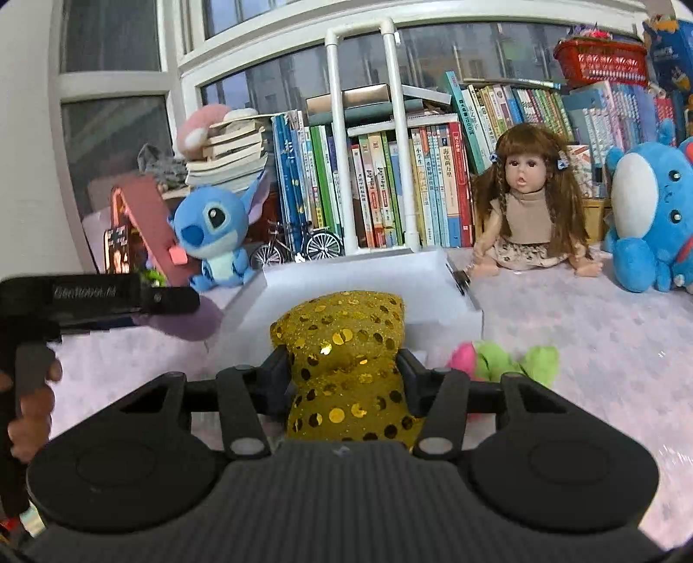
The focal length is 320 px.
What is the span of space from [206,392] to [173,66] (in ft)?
3.36

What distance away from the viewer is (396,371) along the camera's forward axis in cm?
12.4

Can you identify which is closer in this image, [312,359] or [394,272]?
[312,359]

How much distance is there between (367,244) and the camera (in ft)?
2.06

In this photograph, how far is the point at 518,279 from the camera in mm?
404

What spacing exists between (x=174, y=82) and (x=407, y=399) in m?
1.03

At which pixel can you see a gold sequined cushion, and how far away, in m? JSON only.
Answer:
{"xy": [347, 347], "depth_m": 0.130}

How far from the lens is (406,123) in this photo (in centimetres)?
49.9

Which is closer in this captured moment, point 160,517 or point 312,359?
point 160,517

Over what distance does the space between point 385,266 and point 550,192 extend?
282mm

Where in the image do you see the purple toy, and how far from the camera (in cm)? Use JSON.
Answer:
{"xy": [195, 321], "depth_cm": 19.3}

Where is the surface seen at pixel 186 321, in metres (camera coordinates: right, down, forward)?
(-0.100, 0.029, 0.189)

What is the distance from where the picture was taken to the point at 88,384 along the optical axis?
0.31 metres

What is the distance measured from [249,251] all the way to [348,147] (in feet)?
0.88

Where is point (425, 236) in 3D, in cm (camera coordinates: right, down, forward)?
(15.7, -7.6, 59.5)

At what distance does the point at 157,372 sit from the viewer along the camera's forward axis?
0.33 meters

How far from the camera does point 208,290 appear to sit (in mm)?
555

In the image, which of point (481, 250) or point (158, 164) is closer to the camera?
point (481, 250)

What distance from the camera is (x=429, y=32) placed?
0.62 meters
